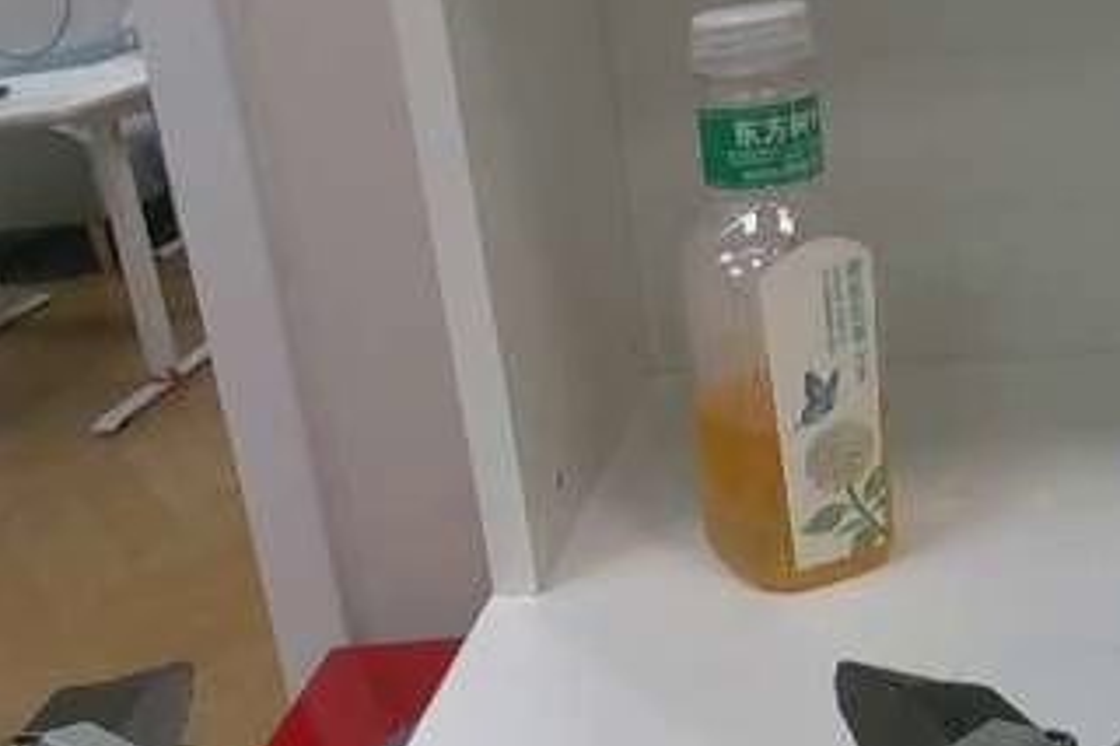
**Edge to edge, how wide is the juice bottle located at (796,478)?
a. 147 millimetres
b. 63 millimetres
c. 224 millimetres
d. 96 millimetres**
b

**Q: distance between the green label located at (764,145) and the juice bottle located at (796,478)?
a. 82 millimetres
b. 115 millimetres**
b

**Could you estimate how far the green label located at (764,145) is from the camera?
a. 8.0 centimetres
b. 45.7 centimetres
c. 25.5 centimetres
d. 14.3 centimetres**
b

